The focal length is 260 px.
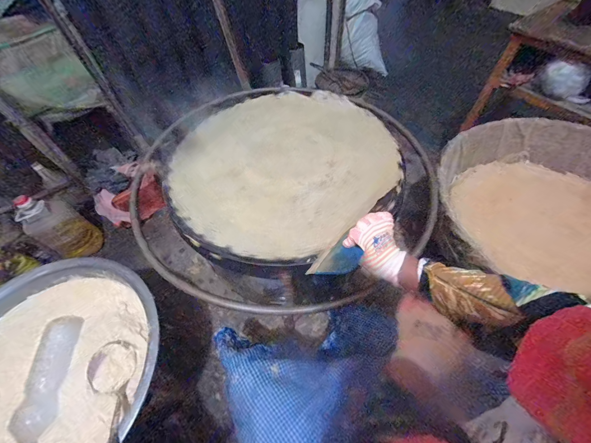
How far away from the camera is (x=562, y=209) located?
0.848m

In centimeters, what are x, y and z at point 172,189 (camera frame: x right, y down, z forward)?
(-31.0, -8.0, 65.7)

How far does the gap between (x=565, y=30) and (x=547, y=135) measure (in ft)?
0.998

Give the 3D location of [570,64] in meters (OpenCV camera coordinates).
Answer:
(0.898, -0.514, 0.849)

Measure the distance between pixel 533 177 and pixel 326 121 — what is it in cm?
76.9

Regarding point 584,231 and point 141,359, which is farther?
point 584,231

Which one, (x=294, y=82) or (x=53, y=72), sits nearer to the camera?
(x=53, y=72)

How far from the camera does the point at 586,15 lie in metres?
0.689

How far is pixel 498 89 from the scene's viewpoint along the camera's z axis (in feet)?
3.542

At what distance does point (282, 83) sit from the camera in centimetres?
127.8

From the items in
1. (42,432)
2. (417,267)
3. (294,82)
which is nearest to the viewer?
(417,267)

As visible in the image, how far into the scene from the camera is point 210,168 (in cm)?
69.8

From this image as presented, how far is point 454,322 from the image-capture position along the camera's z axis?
386 mm

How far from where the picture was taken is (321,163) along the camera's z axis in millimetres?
699

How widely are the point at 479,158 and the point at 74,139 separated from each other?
5.330 ft

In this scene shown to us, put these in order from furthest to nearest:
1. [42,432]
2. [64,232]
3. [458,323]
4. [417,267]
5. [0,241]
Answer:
[64,232]
[0,241]
[42,432]
[417,267]
[458,323]

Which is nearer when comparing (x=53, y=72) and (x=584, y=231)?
(x=584, y=231)

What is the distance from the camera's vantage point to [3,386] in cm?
59.2

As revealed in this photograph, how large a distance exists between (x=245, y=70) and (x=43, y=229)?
1.019 metres

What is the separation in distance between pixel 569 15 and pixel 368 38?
1185mm

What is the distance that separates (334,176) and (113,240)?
106.5 centimetres

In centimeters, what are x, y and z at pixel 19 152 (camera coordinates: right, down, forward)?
(-102.4, -25.6, 96.3)

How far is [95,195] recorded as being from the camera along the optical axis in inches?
42.54
